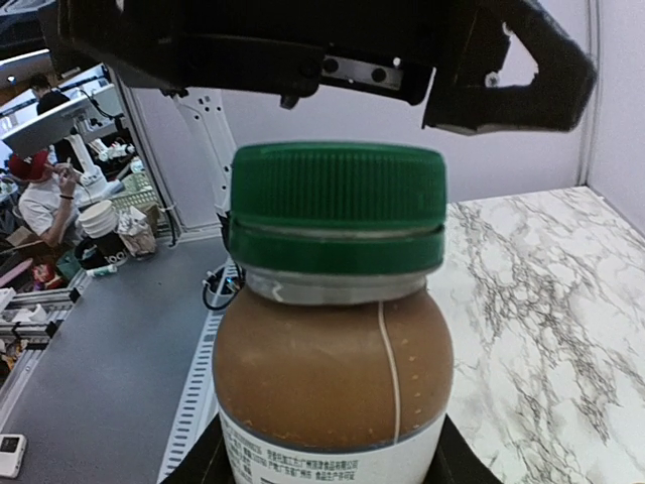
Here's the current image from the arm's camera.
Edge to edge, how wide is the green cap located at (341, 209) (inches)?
About 0.8 inches.
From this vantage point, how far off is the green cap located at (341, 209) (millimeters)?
About 49 millimeters.
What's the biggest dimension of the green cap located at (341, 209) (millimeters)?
About 37 millimeters.
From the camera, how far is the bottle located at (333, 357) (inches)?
About 2.0 inches.
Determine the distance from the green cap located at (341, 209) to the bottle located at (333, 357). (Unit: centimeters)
About 2.3 centimeters.
